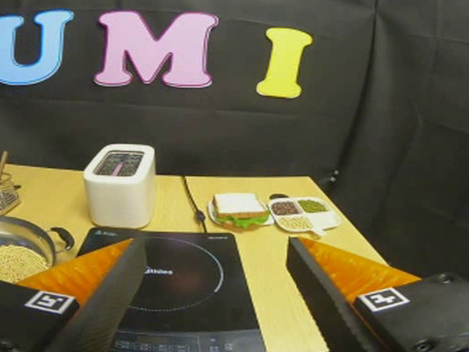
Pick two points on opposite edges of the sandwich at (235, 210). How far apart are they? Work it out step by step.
Actual size ≈ 11.9 cm
Edges: (213, 210), (268, 210)
Apparent size = 268 - 213 = 55 px
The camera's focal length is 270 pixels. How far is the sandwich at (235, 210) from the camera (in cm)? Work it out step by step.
Depth = focal length * actual size / apparent size = 270 * 11.9 / 55 = 58.4 cm
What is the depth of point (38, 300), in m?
0.062
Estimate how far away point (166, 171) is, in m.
0.982
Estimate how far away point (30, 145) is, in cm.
86.2
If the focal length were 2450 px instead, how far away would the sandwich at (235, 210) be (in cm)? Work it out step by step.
Depth = focal length * actual size / apparent size = 2450 * 11.9 / 55 = 530.1 cm
